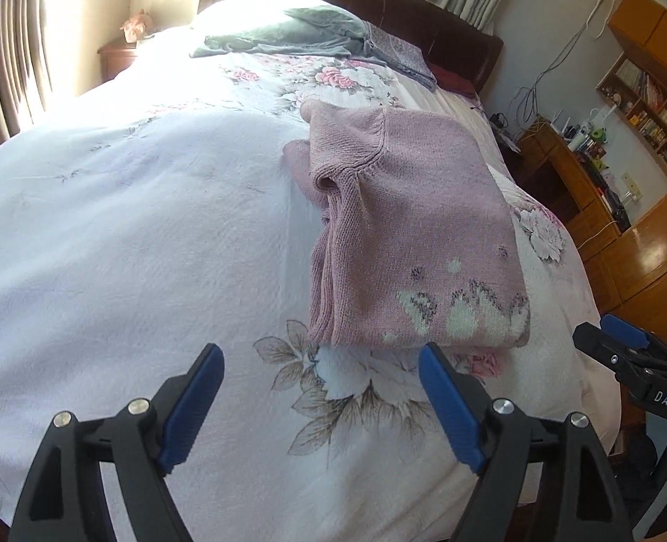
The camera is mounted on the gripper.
(1) I'd like the distance from the camera to pixel x=285, y=434. Measure in cm. Answer in a sentence.
Solution: The z-distance from the camera to pixel x=285, y=434 is 18.8cm.
(2) I'd like the distance from the camera to pixel x=482, y=81. Measure in cm. Answer in a sentence.
Solution: The z-distance from the camera to pixel x=482, y=81 is 146.7cm.
(3) I'd like the distance from the camera to pixel x=305, y=445. Measure in cm. Answer in a sentence.
Solution: The z-distance from the camera to pixel x=305, y=445 is 18.8cm.
